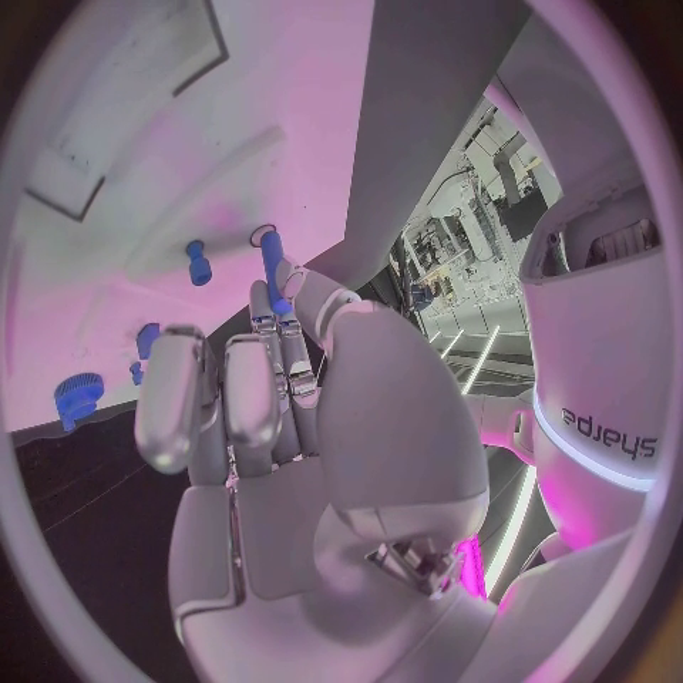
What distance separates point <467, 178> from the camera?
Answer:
about 165.0 cm
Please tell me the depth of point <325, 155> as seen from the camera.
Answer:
about 10.6 cm
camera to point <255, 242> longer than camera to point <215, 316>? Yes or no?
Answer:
no
